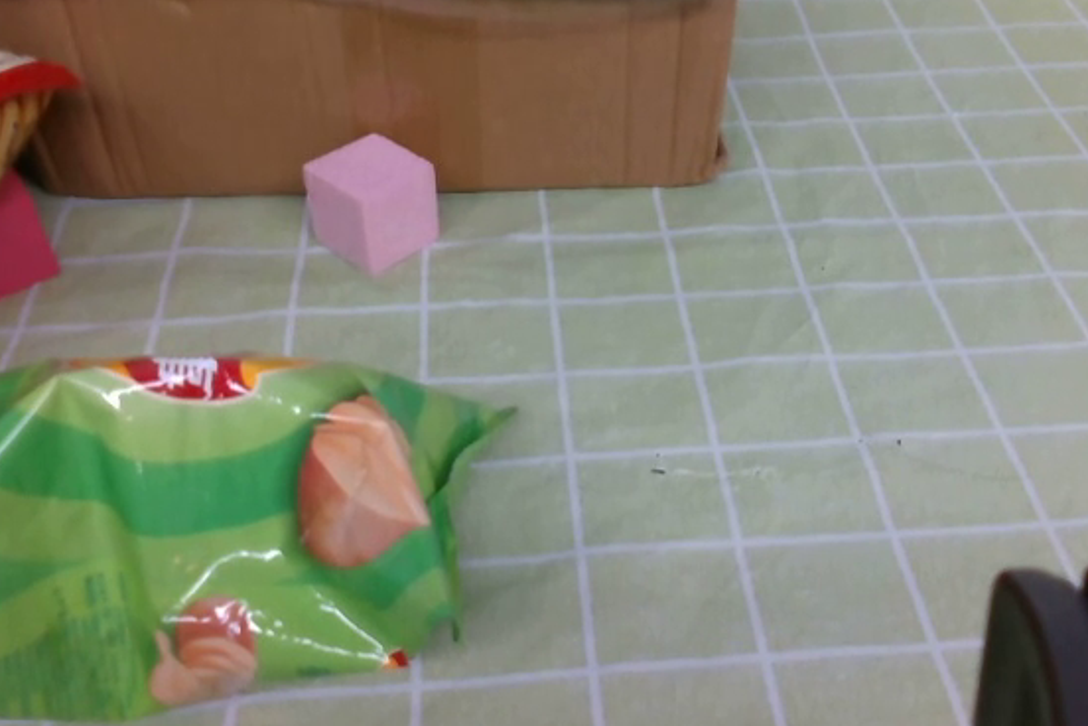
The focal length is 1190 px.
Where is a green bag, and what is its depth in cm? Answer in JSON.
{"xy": [200, 527], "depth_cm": 30.0}
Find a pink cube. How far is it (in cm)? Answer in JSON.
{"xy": [371, 190], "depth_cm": 45.3}
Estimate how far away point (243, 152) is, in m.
0.487
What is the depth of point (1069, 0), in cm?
65.1
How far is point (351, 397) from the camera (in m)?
0.307
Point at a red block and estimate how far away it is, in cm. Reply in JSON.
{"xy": [12, 255], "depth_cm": 44.3}
